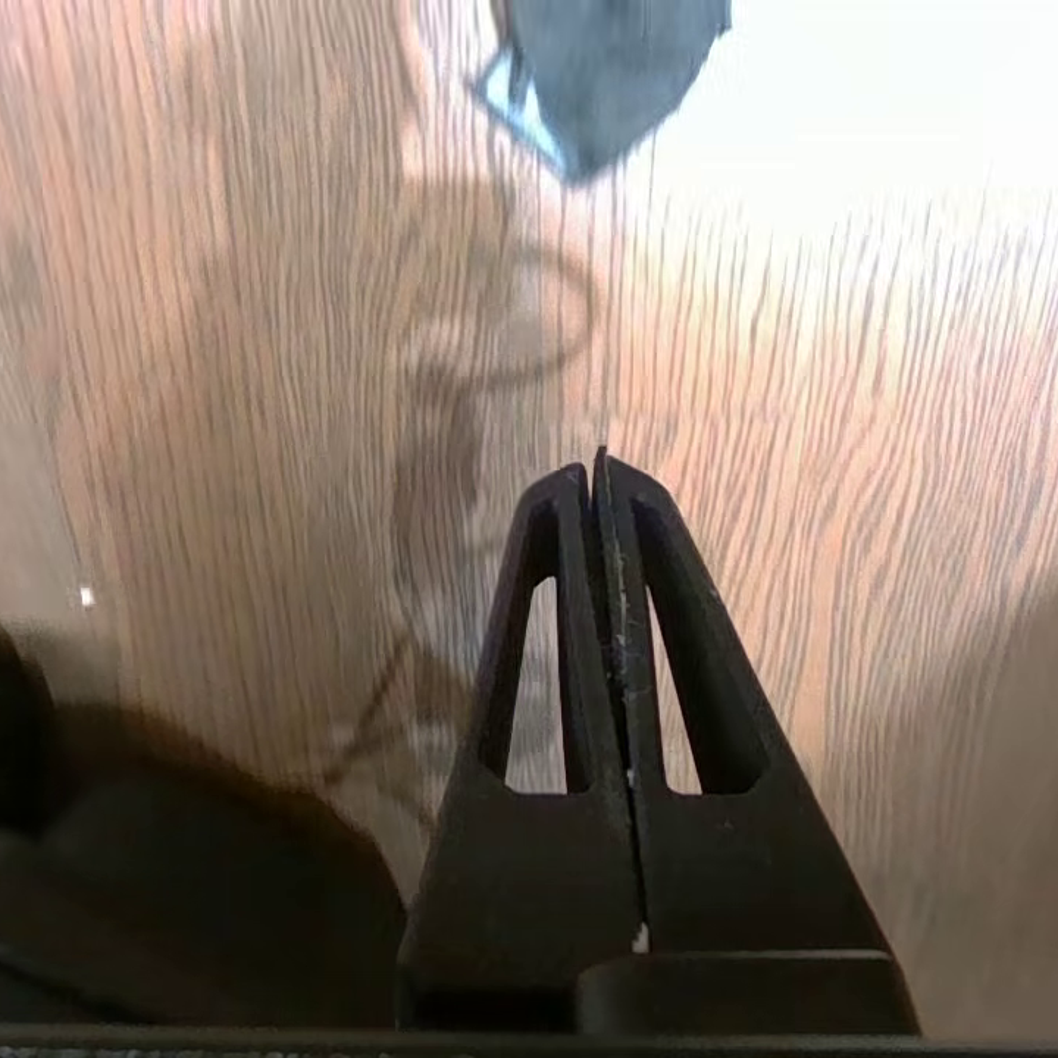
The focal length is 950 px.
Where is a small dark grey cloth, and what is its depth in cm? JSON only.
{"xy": [588, 78], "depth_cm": 35.6}
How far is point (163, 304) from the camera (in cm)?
44.1
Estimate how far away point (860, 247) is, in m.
0.412
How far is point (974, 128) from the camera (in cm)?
38.9
